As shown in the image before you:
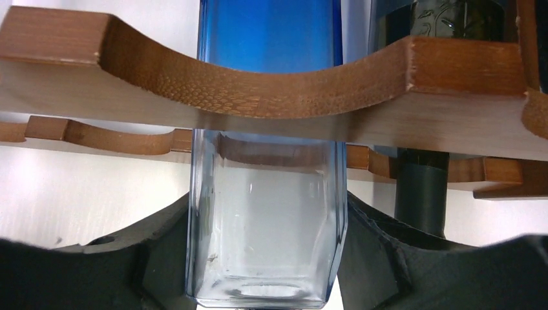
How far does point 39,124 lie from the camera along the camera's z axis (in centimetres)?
17.8

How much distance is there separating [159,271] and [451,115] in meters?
0.087

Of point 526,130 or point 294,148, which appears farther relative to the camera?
point 294,148

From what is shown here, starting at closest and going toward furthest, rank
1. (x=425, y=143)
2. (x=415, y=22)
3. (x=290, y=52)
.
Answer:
(x=425, y=143)
(x=290, y=52)
(x=415, y=22)

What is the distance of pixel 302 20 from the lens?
0.376ft

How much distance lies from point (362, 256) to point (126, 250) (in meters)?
0.069

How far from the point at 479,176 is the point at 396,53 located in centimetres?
14.5

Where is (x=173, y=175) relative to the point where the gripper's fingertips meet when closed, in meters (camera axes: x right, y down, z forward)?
(-0.074, -0.001, 0.064)

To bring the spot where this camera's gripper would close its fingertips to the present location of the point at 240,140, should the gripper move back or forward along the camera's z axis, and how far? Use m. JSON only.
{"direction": "back", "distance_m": 0.044}

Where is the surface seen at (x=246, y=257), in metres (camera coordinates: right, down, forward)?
(-0.010, 0.037, 0.102)

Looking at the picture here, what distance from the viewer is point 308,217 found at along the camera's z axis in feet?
0.344

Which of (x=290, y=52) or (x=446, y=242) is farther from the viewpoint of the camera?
(x=290, y=52)

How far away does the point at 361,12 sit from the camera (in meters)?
0.233

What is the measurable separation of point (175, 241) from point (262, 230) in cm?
3.1

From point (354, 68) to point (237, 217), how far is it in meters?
0.065

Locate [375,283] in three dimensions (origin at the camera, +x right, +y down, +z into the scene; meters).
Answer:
(0.029, 0.037, 0.080)

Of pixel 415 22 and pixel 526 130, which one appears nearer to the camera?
pixel 526 130

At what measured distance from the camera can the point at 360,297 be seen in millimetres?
93

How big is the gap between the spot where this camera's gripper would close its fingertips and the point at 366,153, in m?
0.064

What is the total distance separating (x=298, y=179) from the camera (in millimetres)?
106

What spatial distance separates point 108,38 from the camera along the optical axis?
0.066m

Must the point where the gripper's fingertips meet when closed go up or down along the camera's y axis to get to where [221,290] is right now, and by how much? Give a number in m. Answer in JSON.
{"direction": "down", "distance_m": 0.033}

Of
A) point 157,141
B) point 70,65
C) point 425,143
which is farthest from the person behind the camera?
point 157,141

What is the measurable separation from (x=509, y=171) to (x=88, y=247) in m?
0.210

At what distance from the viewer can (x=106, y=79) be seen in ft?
0.225

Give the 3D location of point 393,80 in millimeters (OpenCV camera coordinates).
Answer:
(28, -18, 64)

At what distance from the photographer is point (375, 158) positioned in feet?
0.580
